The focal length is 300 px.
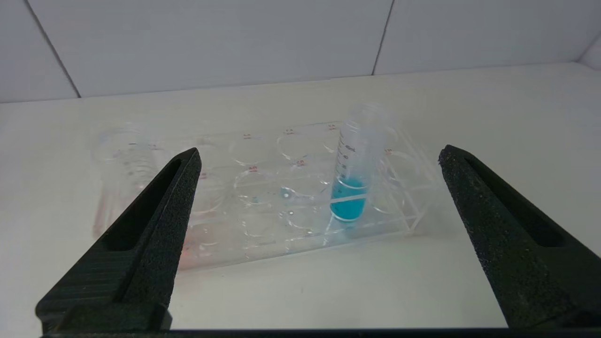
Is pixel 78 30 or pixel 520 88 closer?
pixel 78 30

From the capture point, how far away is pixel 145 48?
356 mm

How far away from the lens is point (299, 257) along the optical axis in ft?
0.883

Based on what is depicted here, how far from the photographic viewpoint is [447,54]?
1.550ft

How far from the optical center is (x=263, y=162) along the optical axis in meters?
0.337

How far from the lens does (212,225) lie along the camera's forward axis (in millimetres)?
276

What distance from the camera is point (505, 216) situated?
82 mm

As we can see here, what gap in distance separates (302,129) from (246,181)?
10.4 centimetres

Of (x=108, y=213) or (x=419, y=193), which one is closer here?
(x=108, y=213)

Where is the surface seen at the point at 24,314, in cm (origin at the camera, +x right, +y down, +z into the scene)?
(-20.1, 10.9, 22.1)

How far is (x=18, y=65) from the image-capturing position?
338 mm

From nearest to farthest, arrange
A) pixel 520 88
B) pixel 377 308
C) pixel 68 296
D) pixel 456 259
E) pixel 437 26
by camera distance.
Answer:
pixel 68 296, pixel 377 308, pixel 456 259, pixel 437 26, pixel 520 88

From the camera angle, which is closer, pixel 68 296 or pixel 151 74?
pixel 68 296

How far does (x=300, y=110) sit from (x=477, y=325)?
293 millimetres

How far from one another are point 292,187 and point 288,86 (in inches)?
7.13

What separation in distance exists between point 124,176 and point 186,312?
161mm

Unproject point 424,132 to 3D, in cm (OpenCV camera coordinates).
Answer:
(16.5, -4.5, 39.4)

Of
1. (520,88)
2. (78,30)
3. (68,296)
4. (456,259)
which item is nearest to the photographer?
(68,296)

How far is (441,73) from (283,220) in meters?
0.383

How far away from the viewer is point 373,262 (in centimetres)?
27.2

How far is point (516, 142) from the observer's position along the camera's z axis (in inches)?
15.67

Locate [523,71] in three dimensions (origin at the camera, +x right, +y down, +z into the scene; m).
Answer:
(0.395, -0.167, 0.525)

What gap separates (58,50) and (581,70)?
0.809m
